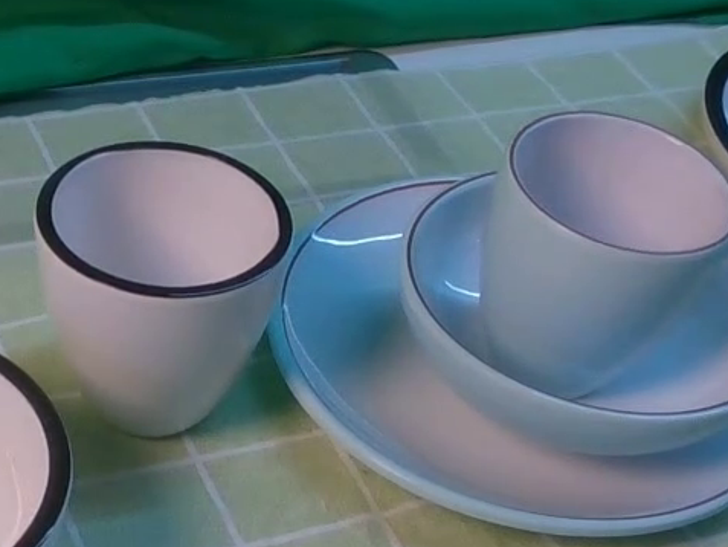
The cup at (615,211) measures 64 millimeters across.
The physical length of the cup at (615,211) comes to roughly 90 millimeters.
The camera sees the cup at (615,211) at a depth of 444 millimeters.
